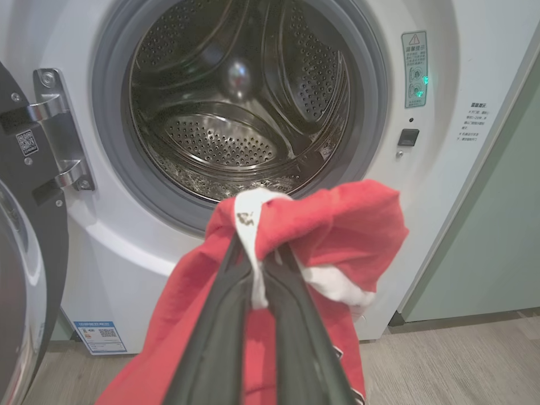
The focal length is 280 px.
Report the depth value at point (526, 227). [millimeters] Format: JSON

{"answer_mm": 467}

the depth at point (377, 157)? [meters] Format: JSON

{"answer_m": 0.370}

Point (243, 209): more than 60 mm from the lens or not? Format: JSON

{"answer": true}

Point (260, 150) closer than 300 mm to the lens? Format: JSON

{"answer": false}

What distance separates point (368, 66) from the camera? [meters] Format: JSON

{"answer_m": 0.297}

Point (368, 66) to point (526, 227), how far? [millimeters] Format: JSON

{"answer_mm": 416}

